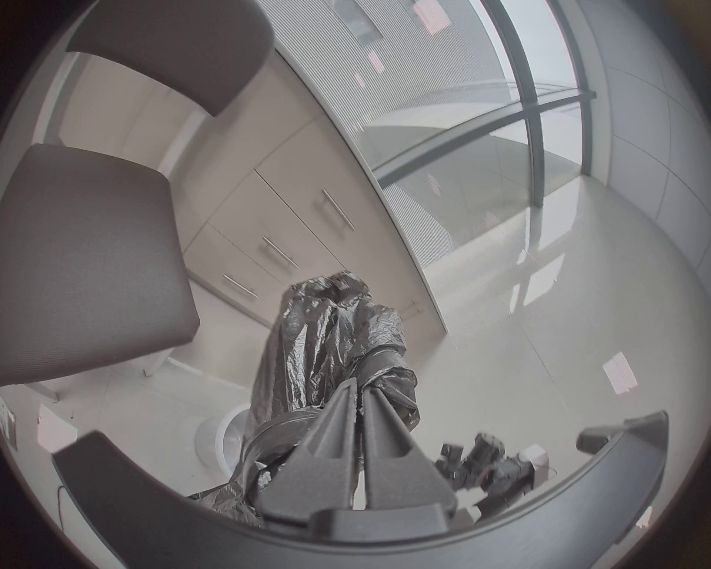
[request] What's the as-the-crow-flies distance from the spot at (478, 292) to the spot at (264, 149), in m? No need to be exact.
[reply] My estimate is 1.36 m.
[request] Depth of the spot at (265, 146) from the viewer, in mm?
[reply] Estimated at 374 mm.
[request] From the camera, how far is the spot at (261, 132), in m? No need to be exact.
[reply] Roughly 0.35 m from the viewpoint.
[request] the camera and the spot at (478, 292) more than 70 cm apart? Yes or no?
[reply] yes
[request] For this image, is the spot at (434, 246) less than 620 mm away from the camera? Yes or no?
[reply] no
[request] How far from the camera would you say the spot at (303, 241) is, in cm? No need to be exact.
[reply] 58 cm from the camera.
